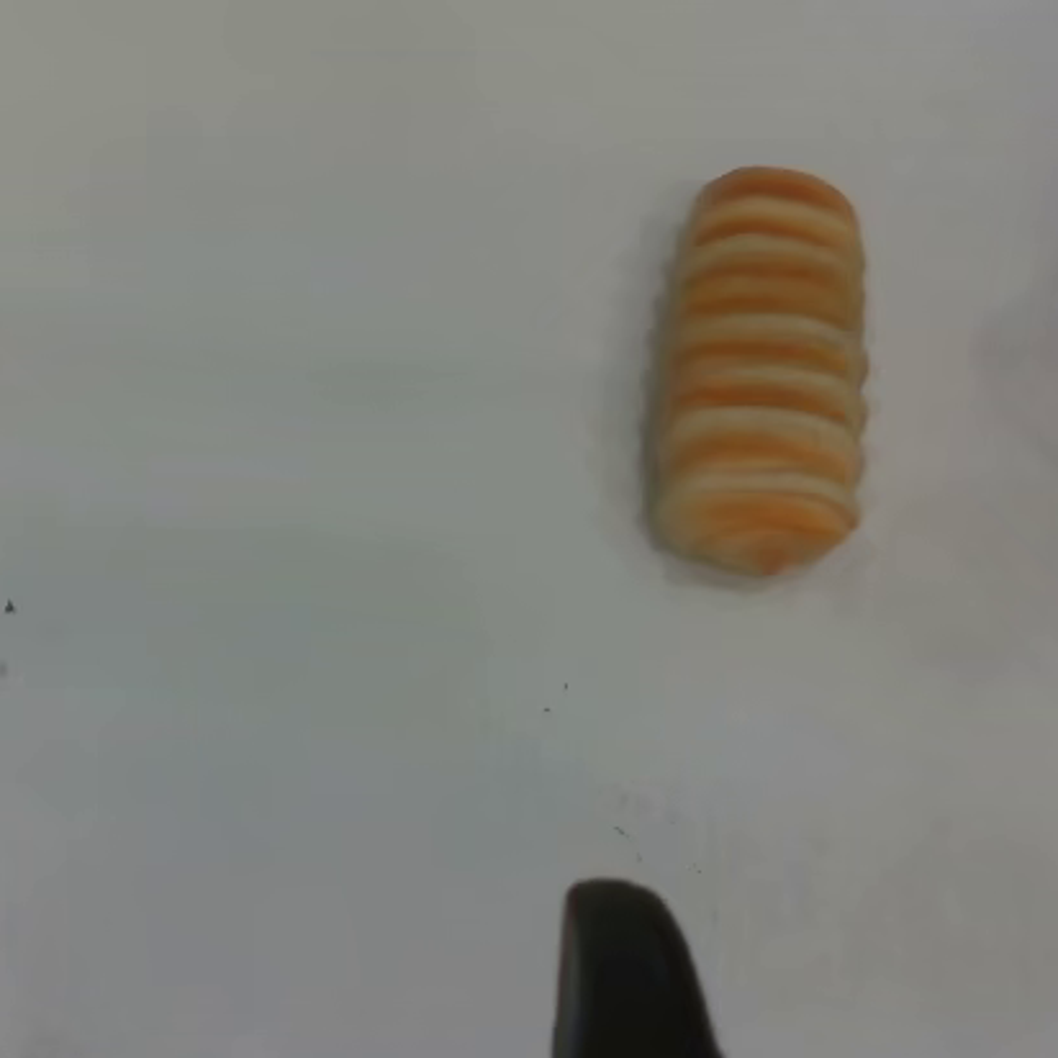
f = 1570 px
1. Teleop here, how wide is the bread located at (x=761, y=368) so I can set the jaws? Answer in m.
Close to 0.065 m.
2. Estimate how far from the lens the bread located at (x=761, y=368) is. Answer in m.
Roughly 0.488 m from the viewpoint.
